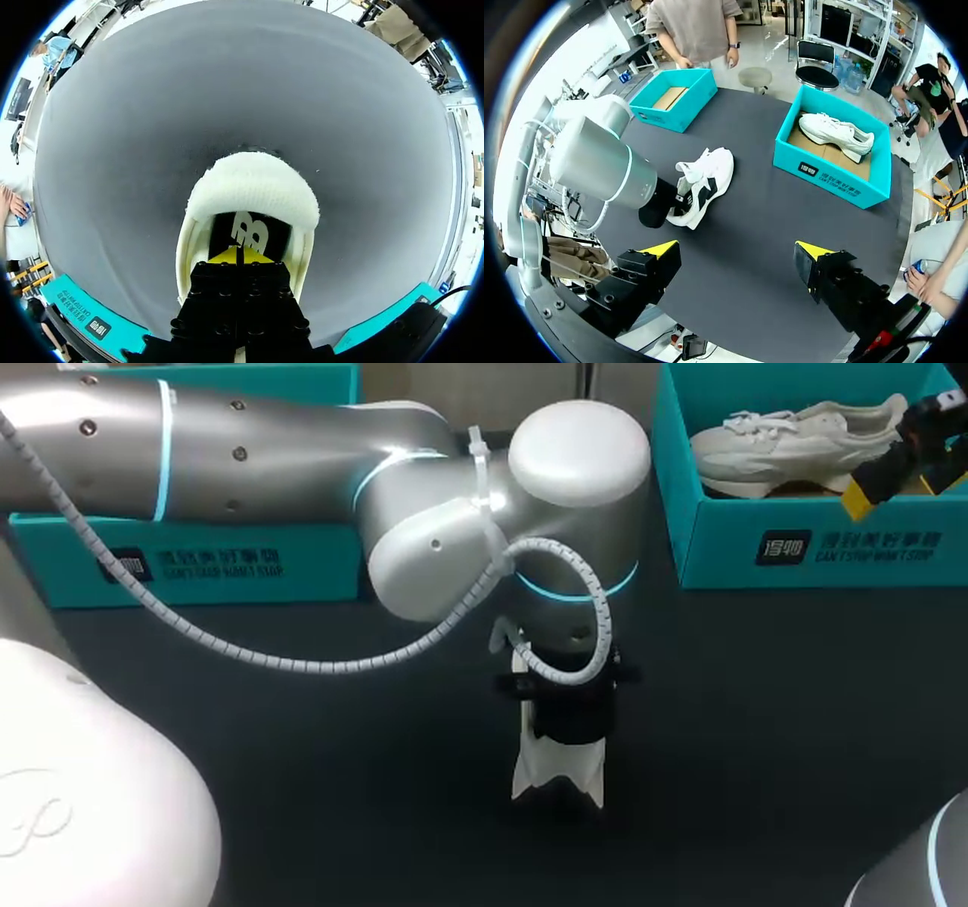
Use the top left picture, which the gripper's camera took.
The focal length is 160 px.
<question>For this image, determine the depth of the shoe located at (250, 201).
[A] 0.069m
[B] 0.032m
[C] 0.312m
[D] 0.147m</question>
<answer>[A] 0.069m</answer>
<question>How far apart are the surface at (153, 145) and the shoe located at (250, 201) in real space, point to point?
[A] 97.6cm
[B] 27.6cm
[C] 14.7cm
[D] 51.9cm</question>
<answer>[C] 14.7cm</answer>
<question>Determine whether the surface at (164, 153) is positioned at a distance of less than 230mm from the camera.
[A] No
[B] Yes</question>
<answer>[B] Yes</answer>
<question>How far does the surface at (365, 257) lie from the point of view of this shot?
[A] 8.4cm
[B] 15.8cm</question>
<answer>[B] 15.8cm</answer>
